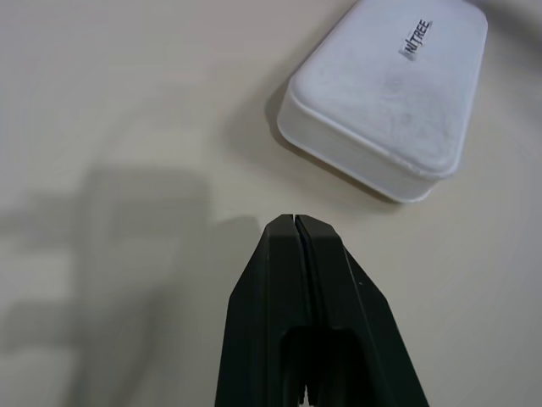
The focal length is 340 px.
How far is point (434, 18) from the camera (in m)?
0.168
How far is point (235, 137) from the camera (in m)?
0.144
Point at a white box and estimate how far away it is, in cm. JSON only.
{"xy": [377, 103], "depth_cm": 12.9}
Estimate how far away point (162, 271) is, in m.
0.114
